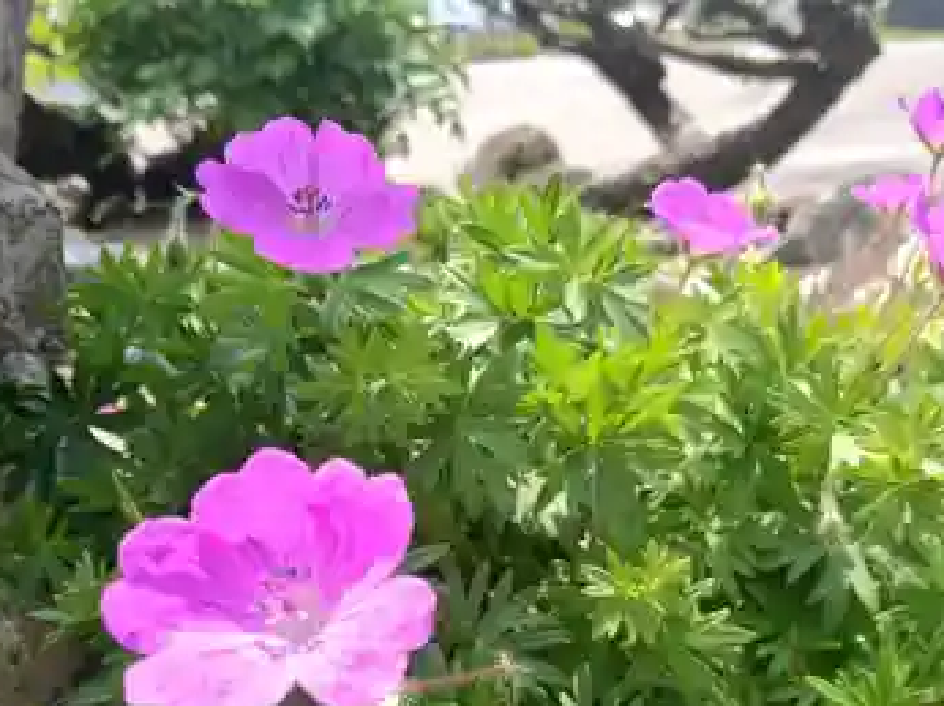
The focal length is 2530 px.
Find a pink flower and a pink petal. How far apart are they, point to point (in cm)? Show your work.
Pink flower: pixel (271, 595), depth: about 29.7 cm
Pink petal: pixel (211, 680), depth: about 28.8 cm
Gap across the image: about 1.1 cm
Depth gap = 29.7 - 28.8 = 0.9 cm
Straight-line distance = sqrt(gap across the image^2 + depth gap^2) = sqrt(1.1^2 + 0.9^2) = 1.4 cm
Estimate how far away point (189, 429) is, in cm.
37.8
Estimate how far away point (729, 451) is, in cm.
38.5
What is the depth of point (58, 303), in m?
0.42
